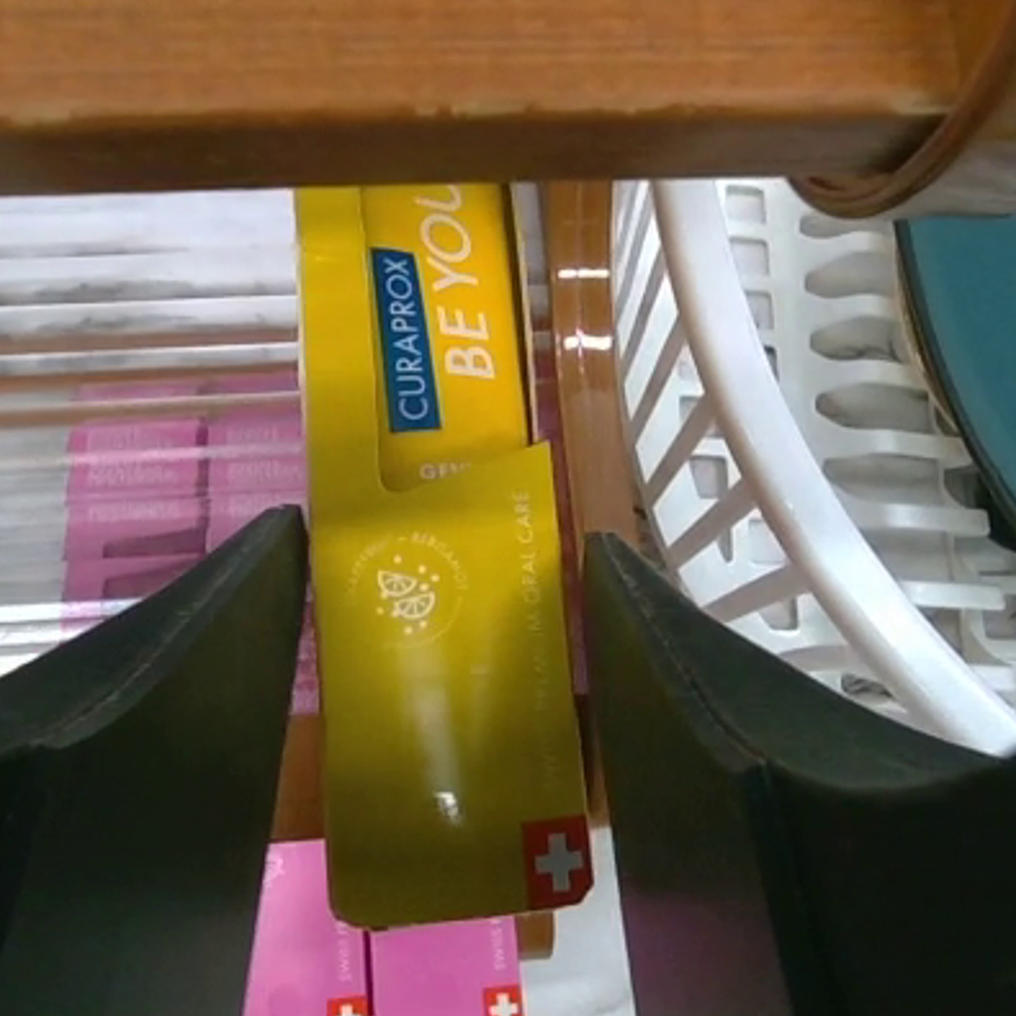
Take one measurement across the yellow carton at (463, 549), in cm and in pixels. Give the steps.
Real size ~ 3.4 cm
Edges: (313, 561), (559, 542)
Size in the image = sqrt((559 - 313)**2 + (561 - 542)**2) = 247 px
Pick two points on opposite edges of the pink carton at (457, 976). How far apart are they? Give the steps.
Real size ~ 3.6 cm
Edges: (371, 976), (518, 976)
Size in the image = 518 - 371 = 147 px
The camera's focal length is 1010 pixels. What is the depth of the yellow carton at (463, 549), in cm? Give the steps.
Depth = focal length * real size / size in the image = 1010 * 3.4 / 247 = 13.9 cm
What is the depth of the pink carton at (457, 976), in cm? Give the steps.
Depth = focal length * real size / size in the image = 1010 * 3.6 / 147 = 24.7 cm
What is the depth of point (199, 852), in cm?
10.1
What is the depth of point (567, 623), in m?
0.14
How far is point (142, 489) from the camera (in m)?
0.28
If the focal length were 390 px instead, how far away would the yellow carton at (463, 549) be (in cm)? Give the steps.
Depth = focal length * real size / size in the image = 390 * 3.4 / 247 = 5.4 cm
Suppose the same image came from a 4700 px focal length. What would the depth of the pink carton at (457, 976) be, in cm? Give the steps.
Depth = focal length * real size / size in the image = 4700 * 3.6 / 147 = 115.1 cm
